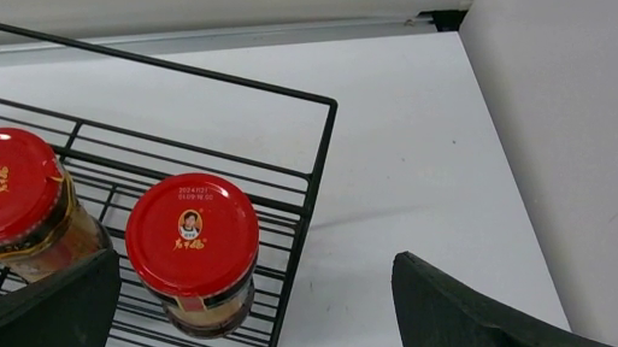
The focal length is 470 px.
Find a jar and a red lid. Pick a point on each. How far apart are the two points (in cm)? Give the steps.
Jar: pixel (0, 193), depth ≈ 23.5 cm
Red lid: pixel (193, 225), depth ≈ 23.4 cm
Gap in the image plane ≈ 9.8 cm
Depth gap = 23.5 - 23.4 = 0.1 cm
Distance = √(gap in the image plane² + depth gap²) = √(9.8² + 0.1²) = 9.8 cm
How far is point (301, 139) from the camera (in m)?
0.574
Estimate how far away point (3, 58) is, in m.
0.609
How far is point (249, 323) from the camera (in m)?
0.483
